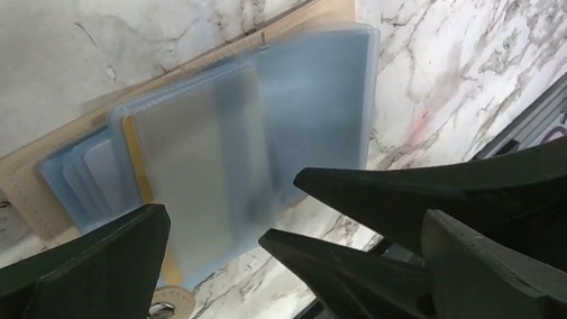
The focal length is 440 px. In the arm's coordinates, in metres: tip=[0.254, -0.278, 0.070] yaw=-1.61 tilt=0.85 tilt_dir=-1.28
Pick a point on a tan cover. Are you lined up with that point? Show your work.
Tan cover: at (15, 174)
Where the gripper would land if lowered vertically: (211, 170)
Gap right in the image: about -0.059 m
Gap up in the image: about 0.025 m
Image right, in the arm's axes = (cos(yaw), sin(yaw)) = (cos(-1.61), sin(-1.61)) = (-0.039, -0.999)
Image up, in the arm's axes = (-sin(yaw), cos(yaw)) = (0.999, -0.039)
Move = gap right * image right + gap up * image up = -0.059 * (-0.039, -0.999) + 0.025 * (0.999, -0.039) = (0.027, 0.058) m
Goal = tip + move = (0.254, -0.278) + (0.027, 0.058) = (0.281, -0.220) m
Length of the move = sqrt(0.027^2 + 0.058^2) = 0.064 m
Lined up (within 0.02 m)? 0.064 >= 0.02, so no
